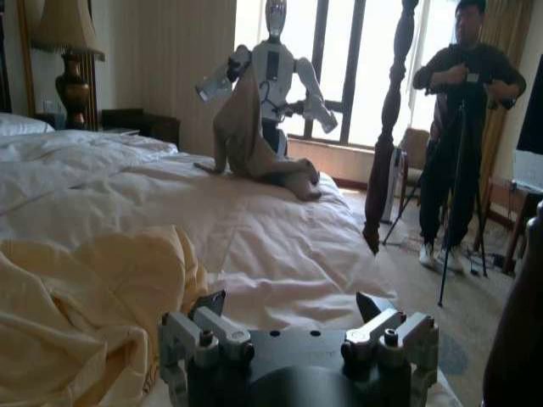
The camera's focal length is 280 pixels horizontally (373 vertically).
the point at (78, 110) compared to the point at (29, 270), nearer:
the point at (29, 270)
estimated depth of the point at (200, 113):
3.48 metres
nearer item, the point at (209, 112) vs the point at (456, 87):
the point at (456, 87)
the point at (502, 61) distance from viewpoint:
2.04 metres
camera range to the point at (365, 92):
4.54 metres
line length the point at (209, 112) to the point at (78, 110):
1.58 metres
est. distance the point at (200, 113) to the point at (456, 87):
2.71 metres
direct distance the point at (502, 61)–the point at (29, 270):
2.79 metres
